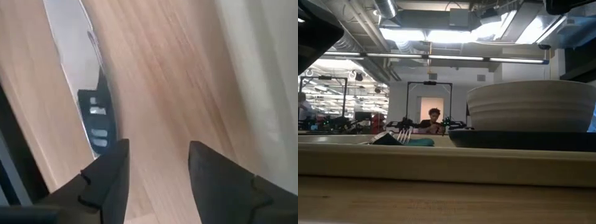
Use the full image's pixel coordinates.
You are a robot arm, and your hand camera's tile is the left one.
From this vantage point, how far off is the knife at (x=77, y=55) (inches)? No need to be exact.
5 inches
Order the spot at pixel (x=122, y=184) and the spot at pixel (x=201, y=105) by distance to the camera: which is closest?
the spot at pixel (x=122, y=184)
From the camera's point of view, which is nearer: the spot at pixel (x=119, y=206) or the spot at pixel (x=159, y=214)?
the spot at pixel (x=119, y=206)
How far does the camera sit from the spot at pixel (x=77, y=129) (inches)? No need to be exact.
5 inches
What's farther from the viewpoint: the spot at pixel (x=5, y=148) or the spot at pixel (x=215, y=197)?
the spot at pixel (x=5, y=148)
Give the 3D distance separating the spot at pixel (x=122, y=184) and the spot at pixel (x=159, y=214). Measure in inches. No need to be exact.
2 inches
